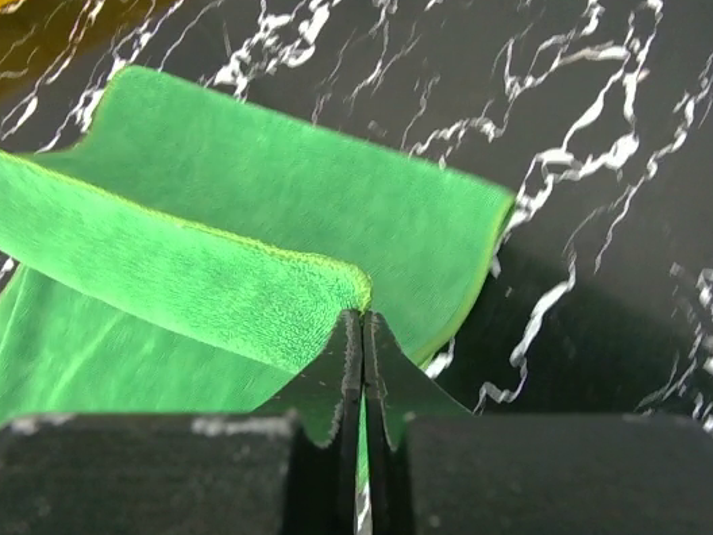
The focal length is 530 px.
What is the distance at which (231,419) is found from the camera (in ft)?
0.12

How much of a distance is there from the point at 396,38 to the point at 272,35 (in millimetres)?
92

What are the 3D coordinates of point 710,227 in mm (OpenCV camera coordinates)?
(180, -20, 261)

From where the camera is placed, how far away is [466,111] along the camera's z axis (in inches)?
12.41

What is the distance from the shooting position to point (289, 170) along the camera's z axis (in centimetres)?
33.2

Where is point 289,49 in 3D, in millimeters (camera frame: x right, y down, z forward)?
(-47, -152, 365)

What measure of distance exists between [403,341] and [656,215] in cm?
14.8

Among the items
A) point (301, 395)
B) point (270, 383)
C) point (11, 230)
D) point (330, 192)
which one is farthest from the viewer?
point (330, 192)

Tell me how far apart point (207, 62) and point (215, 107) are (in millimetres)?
43

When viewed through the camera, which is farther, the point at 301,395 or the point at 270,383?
the point at 270,383

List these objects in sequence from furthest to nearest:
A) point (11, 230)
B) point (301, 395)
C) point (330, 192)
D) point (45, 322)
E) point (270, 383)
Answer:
1. point (45, 322)
2. point (330, 192)
3. point (270, 383)
4. point (11, 230)
5. point (301, 395)

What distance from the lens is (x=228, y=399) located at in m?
0.30

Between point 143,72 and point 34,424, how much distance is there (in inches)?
16.21

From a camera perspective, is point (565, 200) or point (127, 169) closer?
point (565, 200)

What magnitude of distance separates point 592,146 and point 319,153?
0.526 feet

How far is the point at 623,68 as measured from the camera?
0.30m

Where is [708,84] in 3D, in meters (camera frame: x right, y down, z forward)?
(0.194, -0.101, 0.282)

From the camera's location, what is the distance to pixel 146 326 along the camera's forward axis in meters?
0.32

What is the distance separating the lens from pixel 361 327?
0.13 meters

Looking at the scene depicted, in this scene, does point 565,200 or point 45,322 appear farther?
point 45,322

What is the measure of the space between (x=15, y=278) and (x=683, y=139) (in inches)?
16.80

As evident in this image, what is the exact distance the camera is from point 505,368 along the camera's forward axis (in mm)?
268

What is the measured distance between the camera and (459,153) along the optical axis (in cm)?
30.9
